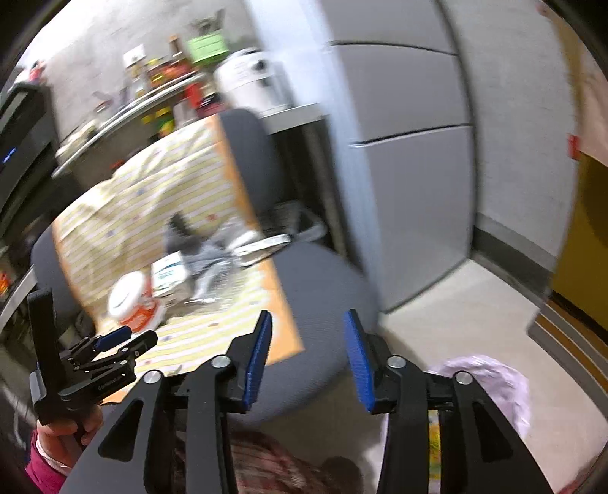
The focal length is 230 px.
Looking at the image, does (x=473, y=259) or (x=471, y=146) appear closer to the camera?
(x=471, y=146)

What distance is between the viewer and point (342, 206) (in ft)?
2.606

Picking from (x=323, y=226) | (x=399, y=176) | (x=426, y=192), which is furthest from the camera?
(x=323, y=226)

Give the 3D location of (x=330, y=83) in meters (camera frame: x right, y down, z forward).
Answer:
(0.061, -0.441, 0.466)

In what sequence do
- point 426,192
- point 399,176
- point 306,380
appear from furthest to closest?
point 426,192, point 399,176, point 306,380

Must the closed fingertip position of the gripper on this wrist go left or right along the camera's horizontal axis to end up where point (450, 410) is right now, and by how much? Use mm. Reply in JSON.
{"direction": "right", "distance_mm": 47}

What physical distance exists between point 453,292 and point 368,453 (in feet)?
2.215

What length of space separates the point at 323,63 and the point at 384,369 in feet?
2.100

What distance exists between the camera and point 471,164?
660 mm

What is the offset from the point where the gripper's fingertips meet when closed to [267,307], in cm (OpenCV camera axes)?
(-6.2, 4.0, 23.2)

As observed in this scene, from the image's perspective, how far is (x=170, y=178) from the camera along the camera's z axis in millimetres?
445

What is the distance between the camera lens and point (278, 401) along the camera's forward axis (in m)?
0.233

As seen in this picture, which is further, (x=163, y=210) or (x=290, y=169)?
(x=290, y=169)

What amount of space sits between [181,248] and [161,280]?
9.8cm

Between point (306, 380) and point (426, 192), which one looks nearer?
point (306, 380)

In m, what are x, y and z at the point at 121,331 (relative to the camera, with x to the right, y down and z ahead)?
(-0.237, 0.093, 0.220)

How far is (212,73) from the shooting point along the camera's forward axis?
61.4 centimetres

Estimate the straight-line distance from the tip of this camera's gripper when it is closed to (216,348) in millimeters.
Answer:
249

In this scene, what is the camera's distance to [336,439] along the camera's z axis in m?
0.512

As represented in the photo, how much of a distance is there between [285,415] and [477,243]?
3.544 ft

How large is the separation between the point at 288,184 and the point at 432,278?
73.9 centimetres

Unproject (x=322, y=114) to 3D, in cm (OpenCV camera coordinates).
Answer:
(4.6, -41.1, 57.7)

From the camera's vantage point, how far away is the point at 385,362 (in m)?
0.077

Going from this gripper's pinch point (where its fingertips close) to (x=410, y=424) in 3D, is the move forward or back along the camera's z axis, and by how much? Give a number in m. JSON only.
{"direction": "back", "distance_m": 0.082}

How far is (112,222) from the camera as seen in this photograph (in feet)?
1.389

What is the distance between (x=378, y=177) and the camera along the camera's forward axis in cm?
56.0

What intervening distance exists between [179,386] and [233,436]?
0.267 m
